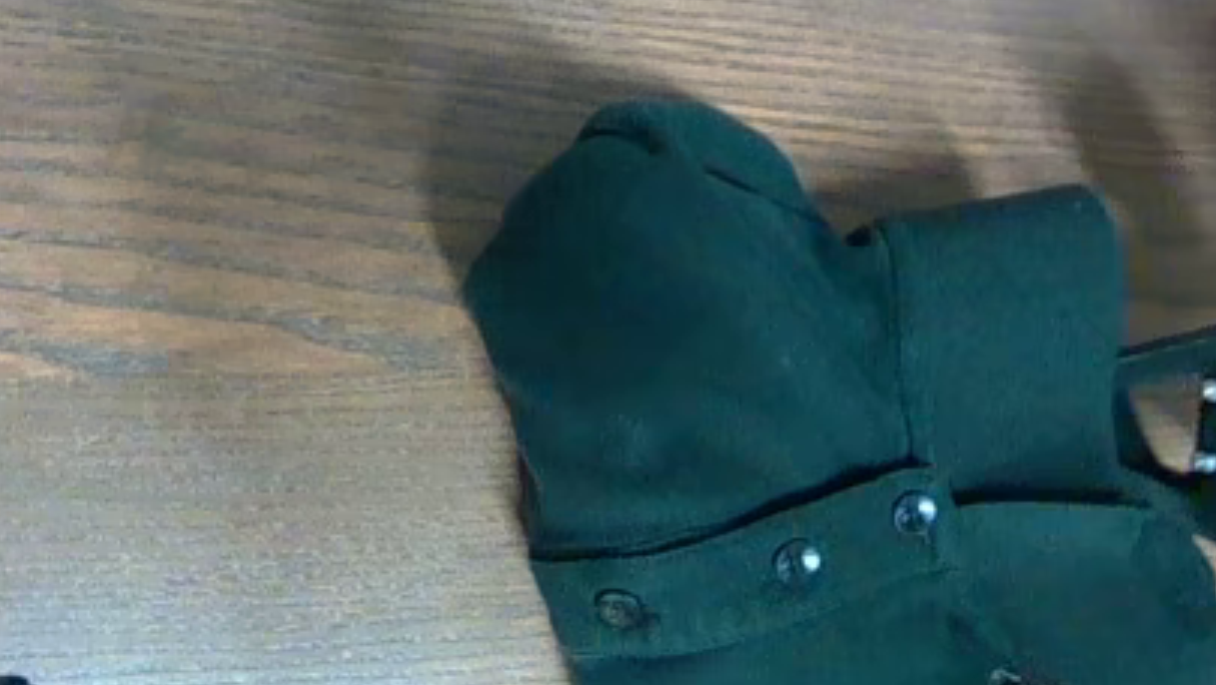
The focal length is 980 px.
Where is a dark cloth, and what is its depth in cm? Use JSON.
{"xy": [782, 383], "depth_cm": 24.7}
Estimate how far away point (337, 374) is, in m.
0.292
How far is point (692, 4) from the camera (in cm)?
34.3
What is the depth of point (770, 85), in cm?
34.5
